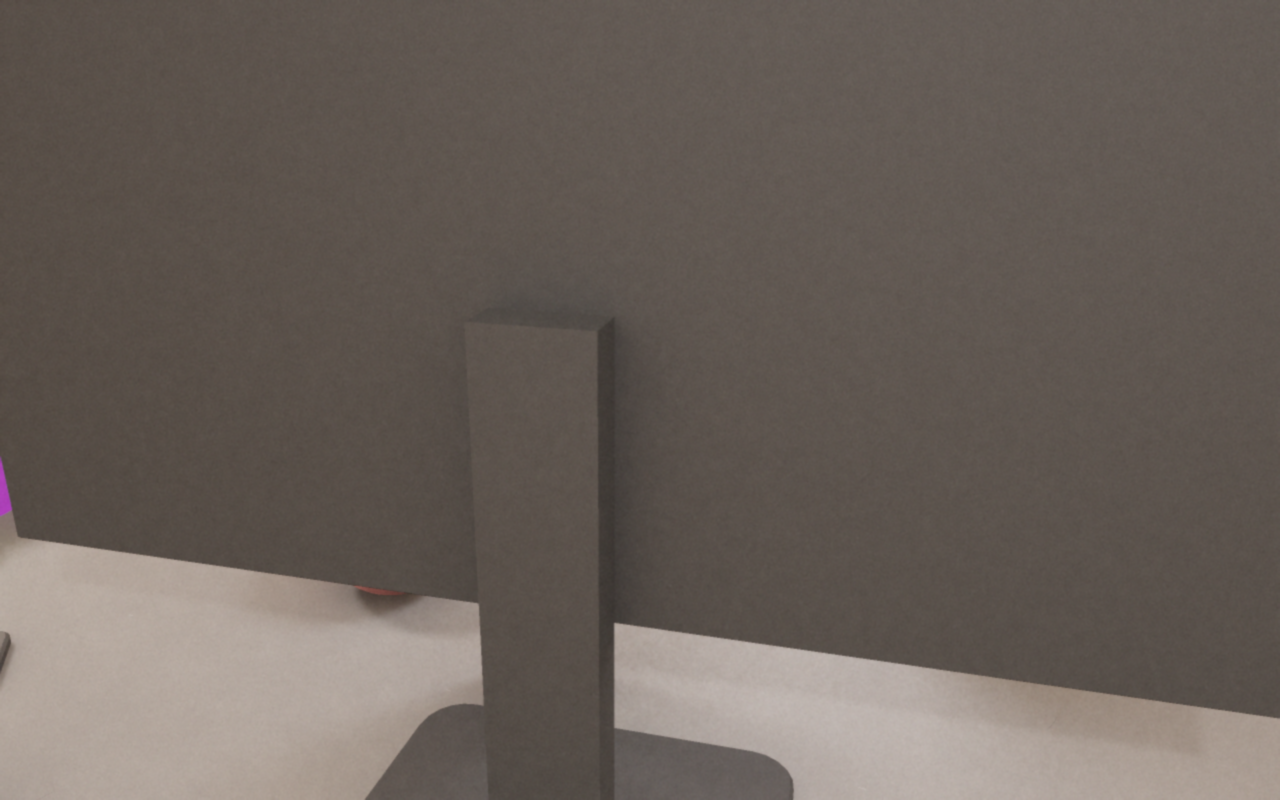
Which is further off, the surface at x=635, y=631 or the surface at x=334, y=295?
the surface at x=635, y=631

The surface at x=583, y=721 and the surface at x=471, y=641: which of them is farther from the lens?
the surface at x=471, y=641

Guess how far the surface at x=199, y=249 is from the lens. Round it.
44 cm

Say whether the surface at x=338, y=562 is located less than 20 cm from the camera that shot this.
no

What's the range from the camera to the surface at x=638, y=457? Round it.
41 cm

